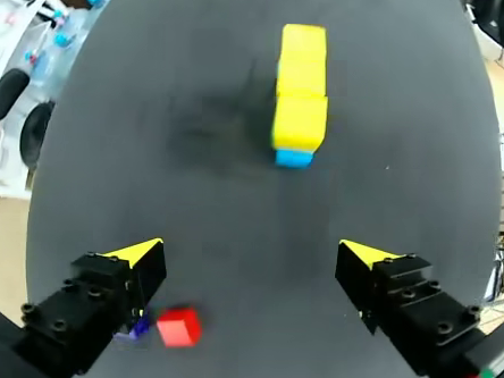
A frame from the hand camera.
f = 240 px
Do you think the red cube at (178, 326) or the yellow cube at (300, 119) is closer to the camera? yellow cube
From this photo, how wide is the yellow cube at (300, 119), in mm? 33
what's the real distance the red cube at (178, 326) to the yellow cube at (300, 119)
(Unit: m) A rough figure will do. 0.21
